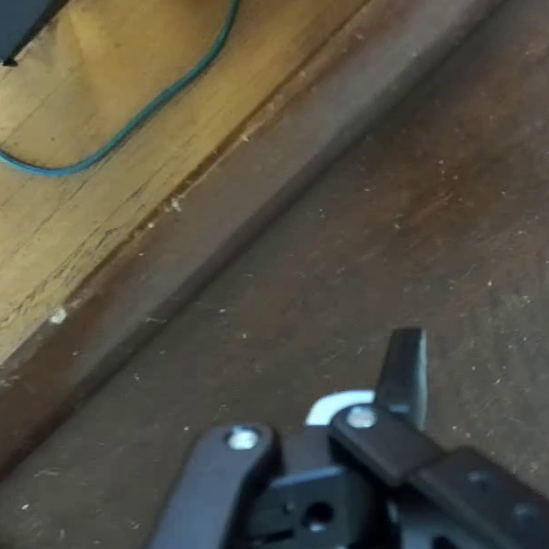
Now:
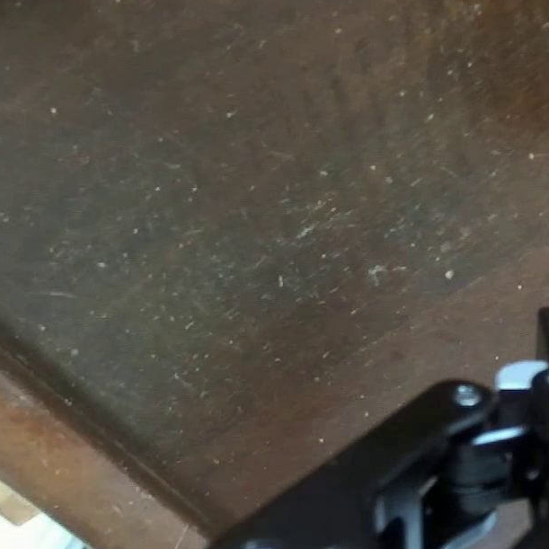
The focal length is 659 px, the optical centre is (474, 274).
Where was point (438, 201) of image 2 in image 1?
[510, 444]
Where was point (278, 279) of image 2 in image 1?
hidden
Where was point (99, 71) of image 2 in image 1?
[226, 392]
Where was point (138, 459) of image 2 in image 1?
out of view
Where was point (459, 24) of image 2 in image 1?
[513, 312]
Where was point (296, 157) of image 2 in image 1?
hidden
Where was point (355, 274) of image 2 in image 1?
hidden
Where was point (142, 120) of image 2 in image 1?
[261, 424]
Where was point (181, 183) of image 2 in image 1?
hidden
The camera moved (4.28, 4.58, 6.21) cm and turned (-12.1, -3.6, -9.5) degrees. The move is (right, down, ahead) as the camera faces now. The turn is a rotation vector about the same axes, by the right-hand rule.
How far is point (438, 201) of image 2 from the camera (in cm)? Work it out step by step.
Match in image 1: (510, 444)
Lens distortion: small
Without the rotation = (510, 444) rotated by (12.1, 3.6, 9.5) degrees = (533, 309)
Shift in y = 309 - 201 = 108 px
Pixels from centre = 309 - 274 = 35 px
Depth = (focal length * move down - pixels from centre * move ahead) / shift = (659 * 4.58 - 35 * 6.21) / 108 = (3018.22 - 217.35) / 108 = 2800.87 / 108 = 25.9 cm
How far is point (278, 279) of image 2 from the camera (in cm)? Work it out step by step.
Match in image 1: hidden, so can't triangulate
Depth by eye ~ 27.8 cm
